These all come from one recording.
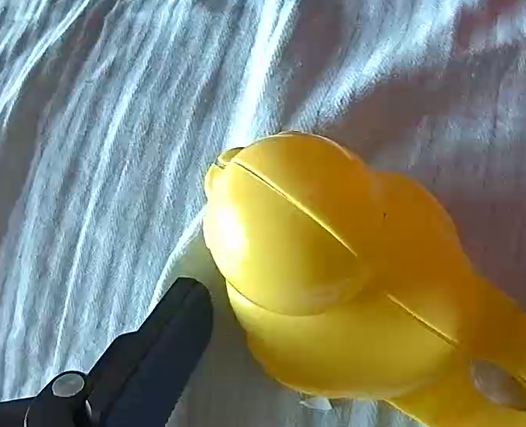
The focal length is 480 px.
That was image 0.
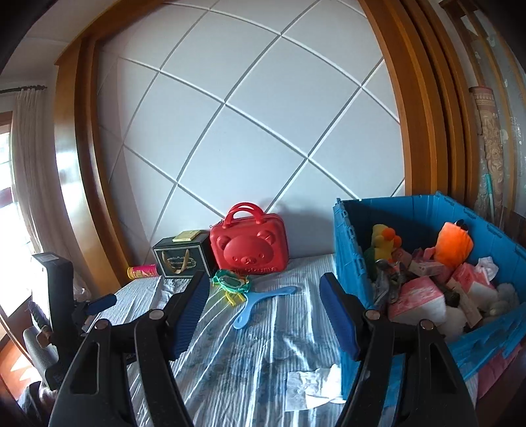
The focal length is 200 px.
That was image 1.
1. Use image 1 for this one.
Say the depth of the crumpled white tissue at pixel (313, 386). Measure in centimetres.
Approximately 32.2 cm
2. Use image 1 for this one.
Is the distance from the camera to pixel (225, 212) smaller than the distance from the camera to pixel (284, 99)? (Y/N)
N
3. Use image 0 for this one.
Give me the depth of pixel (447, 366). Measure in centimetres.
Approximately 9.4 cm
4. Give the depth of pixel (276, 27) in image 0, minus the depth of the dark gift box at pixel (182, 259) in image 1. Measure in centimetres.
-67.4 cm
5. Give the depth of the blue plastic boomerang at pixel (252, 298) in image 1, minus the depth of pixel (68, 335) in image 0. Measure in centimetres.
52.4 cm
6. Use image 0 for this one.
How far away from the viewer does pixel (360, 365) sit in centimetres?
Approximately 9.5 cm
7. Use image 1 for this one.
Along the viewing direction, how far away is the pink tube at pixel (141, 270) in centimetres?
Approximately 89.3 cm
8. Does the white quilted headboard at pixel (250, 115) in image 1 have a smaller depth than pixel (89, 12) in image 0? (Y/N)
N
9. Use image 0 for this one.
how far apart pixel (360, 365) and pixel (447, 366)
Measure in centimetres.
Approximately 1.9 cm
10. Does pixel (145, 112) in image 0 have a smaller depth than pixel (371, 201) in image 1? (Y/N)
Y
